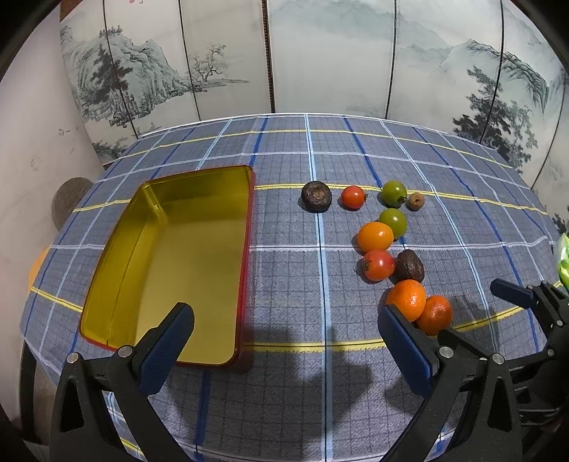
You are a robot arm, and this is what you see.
Input: Camera-to-pixel (293, 397) range?
Output: That's 14.6 centimetres.
Input: Which has the lower depth value, pixel (175, 347) or pixel (357, 401)?
Output: Pixel (175, 347) is the nearer one.
Input: What is the distance between the camera and pixel (376, 71)?
Output: About 62.4 centimetres.
Input: Looking at this photo, what's the depth of pixel (248, 221)?
Output: Roughly 20.2 centimetres.
Input: Which is at a greater distance from the camera, pixel (242, 205) or pixel (335, 91)?
Output: I think pixel (335, 91).
Input: Distance of pixel (175, 347) relative to pixel (335, 91)?
Output: I get 95.7 centimetres.
